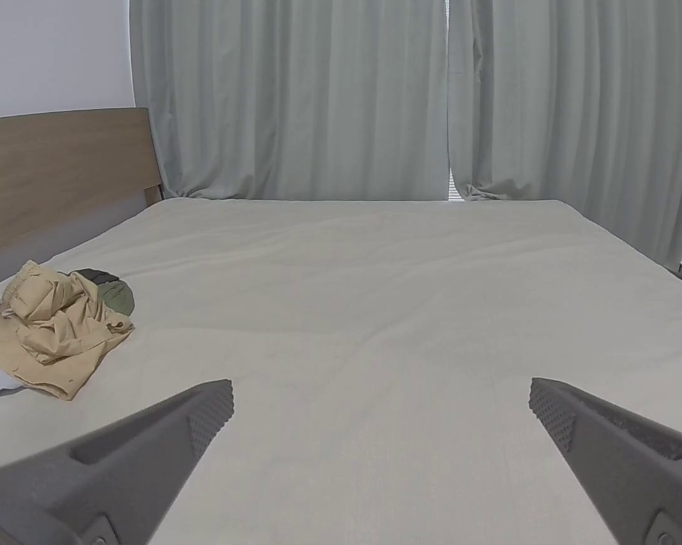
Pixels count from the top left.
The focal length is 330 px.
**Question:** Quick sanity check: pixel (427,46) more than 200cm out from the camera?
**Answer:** no

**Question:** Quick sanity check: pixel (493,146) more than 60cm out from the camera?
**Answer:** yes

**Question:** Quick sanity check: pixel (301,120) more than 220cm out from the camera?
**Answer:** no

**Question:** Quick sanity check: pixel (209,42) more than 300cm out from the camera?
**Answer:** no

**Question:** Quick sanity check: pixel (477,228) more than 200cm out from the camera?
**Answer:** no

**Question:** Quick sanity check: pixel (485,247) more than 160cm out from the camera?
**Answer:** no

